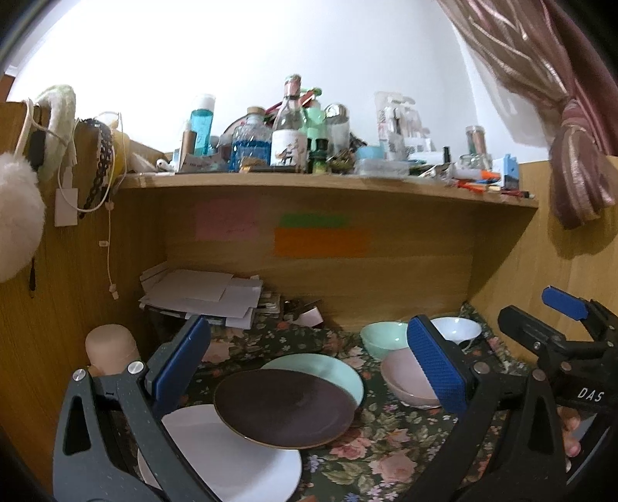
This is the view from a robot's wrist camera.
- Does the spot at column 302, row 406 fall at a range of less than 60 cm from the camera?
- Yes
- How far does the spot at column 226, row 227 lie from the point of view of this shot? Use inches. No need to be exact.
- 19 in
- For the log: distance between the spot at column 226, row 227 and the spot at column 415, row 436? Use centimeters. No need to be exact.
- 51 cm
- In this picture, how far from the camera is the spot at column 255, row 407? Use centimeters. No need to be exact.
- 27 cm
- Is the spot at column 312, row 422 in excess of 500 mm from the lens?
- No
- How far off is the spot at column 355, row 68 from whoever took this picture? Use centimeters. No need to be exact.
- 45 cm
